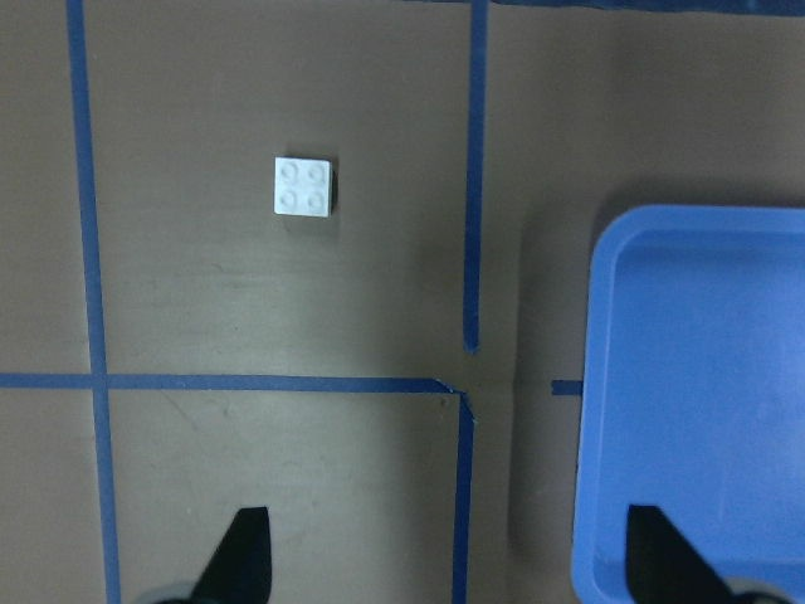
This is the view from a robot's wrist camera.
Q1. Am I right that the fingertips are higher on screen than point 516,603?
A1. yes

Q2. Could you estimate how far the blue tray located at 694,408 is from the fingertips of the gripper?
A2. ~297 millimeters

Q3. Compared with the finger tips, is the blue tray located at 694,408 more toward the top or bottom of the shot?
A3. top

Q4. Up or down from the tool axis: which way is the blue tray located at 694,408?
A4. down

